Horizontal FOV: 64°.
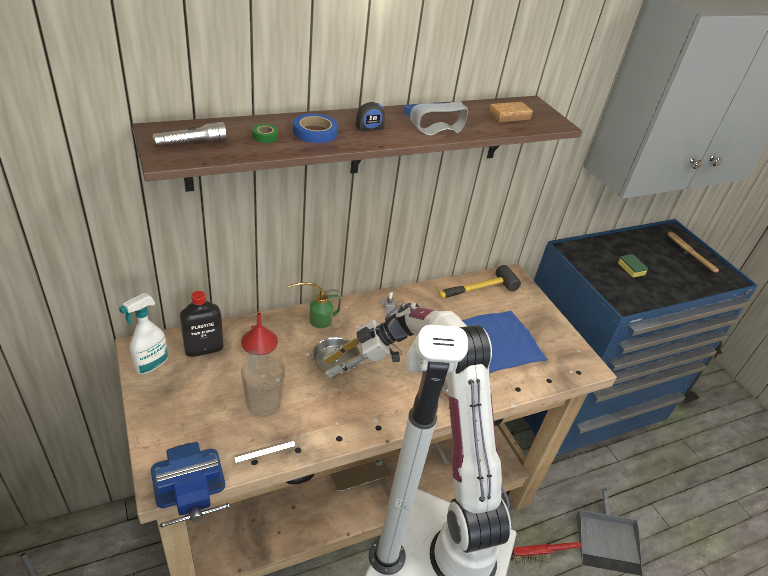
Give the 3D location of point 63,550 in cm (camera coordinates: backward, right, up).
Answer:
(-225.8, -118.1, -96.8)

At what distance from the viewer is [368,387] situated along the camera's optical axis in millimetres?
1874

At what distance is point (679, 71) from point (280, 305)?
1.435 m

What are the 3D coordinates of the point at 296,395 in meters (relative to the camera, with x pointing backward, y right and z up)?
(-1.819, -0.260, -0.319)

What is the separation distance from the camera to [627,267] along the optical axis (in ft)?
7.679

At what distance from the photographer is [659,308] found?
218.8cm

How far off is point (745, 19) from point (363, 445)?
163.8cm

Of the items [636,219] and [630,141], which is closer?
[630,141]

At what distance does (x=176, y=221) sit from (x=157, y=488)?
715mm

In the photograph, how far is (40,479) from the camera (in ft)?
7.174

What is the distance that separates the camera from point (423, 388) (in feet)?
3.438

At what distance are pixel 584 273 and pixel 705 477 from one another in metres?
1.301

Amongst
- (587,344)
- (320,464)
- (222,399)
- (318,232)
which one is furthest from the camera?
(587,344)

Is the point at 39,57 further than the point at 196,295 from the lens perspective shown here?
No

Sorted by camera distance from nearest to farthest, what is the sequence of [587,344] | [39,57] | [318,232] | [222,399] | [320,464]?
[39,57]
[320,464]
[222,399]
[318,232]
[587,344]

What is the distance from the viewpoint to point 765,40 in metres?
1.853

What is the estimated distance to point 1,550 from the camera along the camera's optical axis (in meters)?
2.233

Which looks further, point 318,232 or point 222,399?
point 318,232

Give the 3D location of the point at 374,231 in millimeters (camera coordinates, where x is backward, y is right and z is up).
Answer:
(-2040, -32, 188)

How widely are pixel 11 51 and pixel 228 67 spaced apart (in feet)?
1.504

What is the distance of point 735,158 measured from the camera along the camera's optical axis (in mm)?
2183

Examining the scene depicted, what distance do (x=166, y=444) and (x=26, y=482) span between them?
901 mm

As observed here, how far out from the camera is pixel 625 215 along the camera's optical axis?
252.3 cm
